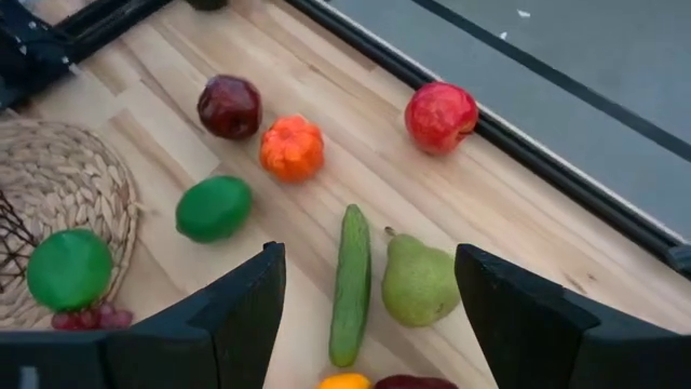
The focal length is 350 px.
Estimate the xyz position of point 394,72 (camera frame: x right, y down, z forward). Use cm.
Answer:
(7.4, -17.5, 49.0)

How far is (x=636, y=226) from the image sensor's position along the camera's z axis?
377mm

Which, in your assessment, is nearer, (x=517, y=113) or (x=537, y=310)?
(x=537, y=310)

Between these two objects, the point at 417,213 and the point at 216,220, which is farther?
the point at 417,213

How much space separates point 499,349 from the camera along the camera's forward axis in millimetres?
83

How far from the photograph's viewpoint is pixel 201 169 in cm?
45.3

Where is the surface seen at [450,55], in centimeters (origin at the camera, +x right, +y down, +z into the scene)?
(51.6, -67.1, 164.9)

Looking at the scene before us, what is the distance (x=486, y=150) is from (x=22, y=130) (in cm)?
62.8

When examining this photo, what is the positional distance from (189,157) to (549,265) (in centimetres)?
45.4

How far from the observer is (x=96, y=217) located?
41.9 cm

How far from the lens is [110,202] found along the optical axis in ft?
1.400

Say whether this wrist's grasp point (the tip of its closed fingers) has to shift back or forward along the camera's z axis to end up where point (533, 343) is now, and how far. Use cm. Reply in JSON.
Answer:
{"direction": "back", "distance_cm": 3.9}

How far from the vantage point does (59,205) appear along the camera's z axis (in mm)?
431

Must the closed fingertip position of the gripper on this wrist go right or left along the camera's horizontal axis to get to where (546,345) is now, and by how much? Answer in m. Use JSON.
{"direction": "right", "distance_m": 0.029}

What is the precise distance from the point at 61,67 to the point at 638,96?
1.960 metres

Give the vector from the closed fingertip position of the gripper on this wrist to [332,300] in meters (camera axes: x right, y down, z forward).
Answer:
(-0.021, 0.093, 0.270)

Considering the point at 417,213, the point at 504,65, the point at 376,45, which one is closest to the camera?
the point at 417,213

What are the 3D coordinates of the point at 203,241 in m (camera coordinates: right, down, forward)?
(-0.151, 0.048, 0.381)

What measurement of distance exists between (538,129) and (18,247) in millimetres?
1629

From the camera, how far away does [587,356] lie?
57 mm

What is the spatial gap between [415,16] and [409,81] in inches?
59.47

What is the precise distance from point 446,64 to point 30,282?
5.468 ft

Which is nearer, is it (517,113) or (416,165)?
(416,165)

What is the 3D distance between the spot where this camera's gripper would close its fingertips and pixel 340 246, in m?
0.272

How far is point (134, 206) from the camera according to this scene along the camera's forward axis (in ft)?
1.403

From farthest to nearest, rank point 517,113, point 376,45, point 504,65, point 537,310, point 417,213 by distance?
point 504,65 → point 517,113 → point 376,45 → point 417,213 → point 537,310

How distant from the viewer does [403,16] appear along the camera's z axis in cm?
175.7
